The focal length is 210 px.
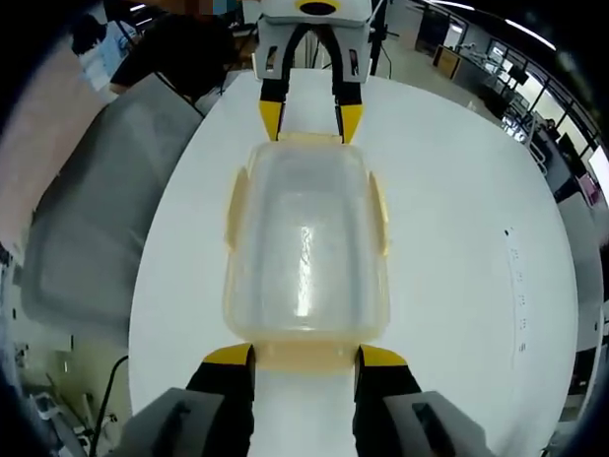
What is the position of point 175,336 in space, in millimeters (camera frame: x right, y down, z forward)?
(-146, 118, 178)

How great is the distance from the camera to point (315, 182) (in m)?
0.236

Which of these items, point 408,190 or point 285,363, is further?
point 408,190

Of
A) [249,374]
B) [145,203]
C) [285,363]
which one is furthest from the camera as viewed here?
[145,203]

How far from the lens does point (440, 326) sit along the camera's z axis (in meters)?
0.187

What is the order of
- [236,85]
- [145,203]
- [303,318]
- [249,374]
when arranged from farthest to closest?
[236,85] → [145,203] → [303,318] → [249,374]

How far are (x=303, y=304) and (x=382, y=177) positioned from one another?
211 millimetres

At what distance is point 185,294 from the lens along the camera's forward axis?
201 mm

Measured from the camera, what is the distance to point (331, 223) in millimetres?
214

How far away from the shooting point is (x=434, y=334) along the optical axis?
0.601 ft

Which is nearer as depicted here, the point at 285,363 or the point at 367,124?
the point at 285,363

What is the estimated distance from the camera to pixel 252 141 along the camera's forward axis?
309mm

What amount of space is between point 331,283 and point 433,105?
1.870ft

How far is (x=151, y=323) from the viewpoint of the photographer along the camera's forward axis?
0.595ft

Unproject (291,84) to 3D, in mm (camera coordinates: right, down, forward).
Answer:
(-31, -353, 416)

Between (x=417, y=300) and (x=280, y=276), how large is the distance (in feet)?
0.515

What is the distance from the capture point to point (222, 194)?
261 mm

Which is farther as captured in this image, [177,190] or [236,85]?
[236,85]

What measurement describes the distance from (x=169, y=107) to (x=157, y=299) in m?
0.357

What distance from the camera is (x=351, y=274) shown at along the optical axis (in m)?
0.185

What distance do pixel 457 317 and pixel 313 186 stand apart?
0.796 ft

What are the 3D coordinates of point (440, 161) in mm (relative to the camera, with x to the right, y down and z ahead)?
(249, -130, 309)

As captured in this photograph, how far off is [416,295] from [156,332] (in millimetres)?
310
